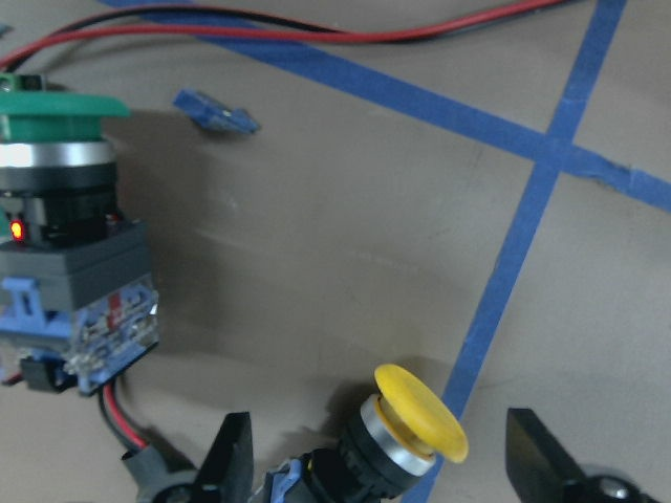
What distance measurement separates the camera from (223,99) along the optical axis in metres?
0.157

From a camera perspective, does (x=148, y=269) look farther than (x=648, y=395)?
No

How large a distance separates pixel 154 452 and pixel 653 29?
223 millimetres

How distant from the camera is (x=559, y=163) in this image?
0.561 ft

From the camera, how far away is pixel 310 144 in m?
0.162

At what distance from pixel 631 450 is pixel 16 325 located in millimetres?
220

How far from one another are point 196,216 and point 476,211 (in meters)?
0.096

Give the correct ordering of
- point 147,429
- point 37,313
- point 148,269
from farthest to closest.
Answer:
point 147,429, point 148,269, point 37,313

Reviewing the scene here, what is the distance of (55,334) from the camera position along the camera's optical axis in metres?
0.128

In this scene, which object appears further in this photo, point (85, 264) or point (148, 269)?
point (148, 269)

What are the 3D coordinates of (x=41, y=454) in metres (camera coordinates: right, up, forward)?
(-0.104, -0.070, 0.170)

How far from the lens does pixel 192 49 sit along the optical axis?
154 millimetres

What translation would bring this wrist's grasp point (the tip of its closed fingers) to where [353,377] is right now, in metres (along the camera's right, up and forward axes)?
(-0.007, 0.012, 0.017)

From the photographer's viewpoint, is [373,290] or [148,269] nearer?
[148,269]

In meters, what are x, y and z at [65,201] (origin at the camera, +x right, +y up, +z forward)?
(-0.070, 0.013, 0.125)

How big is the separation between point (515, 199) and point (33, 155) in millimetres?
148

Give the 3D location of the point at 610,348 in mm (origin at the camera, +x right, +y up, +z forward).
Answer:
(103, -36, 184)

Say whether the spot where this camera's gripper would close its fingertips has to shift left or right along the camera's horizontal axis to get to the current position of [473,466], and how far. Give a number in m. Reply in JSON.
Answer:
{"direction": "right", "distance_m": 0.040}

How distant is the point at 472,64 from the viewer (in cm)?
16.3

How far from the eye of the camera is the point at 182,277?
165 mm

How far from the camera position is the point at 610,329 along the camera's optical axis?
183 mm

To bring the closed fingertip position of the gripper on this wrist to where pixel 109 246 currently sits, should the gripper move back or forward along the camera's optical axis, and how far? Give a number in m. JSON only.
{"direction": "back", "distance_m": 0.024}

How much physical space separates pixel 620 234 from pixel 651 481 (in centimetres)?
10.4

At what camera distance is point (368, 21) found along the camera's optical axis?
0.158 meters

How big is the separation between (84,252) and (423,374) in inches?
4.70

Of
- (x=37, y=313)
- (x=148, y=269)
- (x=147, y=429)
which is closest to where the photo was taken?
(x=37, y=313)

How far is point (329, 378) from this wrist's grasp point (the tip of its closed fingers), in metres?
0.025
